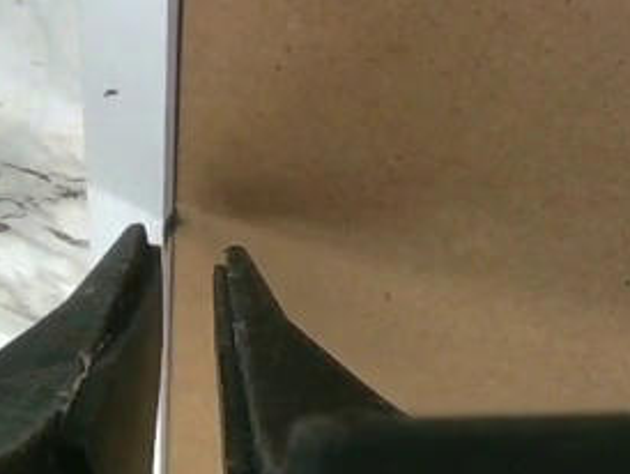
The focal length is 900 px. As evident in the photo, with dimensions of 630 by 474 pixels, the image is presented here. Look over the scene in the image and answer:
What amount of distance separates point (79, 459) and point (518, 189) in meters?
0.100

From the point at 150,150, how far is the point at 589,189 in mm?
79

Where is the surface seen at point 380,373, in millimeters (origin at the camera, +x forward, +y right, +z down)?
(195, 13, 28)

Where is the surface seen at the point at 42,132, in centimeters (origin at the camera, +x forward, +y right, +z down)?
(17.4, -5.4, -2.1)

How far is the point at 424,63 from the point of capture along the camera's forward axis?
14.6 cm

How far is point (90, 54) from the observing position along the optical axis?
0.159 meters

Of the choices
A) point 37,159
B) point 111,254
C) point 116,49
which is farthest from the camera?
point 37,159

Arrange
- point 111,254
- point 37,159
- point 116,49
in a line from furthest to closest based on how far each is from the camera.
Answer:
point 37,159 > point 116,49 > point 111,254

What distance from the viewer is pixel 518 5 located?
13.8 cm

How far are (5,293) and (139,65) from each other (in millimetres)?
78

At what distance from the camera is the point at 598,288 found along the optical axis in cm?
16.7

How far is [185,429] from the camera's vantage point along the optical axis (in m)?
0.223

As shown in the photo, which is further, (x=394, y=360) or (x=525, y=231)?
(x=394, y=360)

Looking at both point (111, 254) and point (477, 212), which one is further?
point (477, 212)

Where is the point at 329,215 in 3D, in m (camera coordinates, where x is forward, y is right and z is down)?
(0.171, 0.003, -0.004)

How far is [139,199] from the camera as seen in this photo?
17.9cm

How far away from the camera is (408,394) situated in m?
0.198

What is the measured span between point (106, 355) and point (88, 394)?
12mm

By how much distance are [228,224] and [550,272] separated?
6.1 cm

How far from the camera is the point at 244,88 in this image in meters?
0.157

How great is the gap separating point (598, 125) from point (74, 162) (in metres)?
0.098

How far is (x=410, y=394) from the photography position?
197 mm
